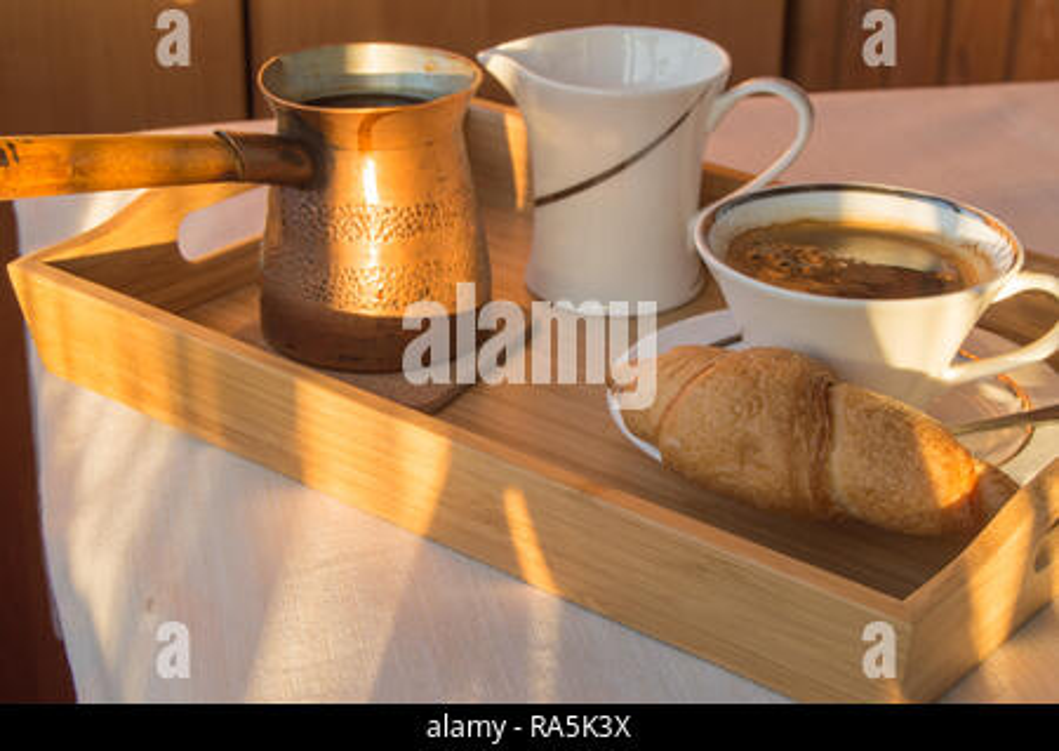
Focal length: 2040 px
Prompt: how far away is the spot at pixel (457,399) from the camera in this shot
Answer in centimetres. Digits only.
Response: 68.5

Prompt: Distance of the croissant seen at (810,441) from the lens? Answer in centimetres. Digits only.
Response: 59.0

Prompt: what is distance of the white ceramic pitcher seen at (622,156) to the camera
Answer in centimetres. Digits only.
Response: 71.7

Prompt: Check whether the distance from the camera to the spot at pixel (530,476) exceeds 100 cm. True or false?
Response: false

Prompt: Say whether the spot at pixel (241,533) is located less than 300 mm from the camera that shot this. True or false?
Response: false

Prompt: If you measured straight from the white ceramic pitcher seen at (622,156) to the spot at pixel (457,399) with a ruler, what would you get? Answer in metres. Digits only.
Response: 0.107

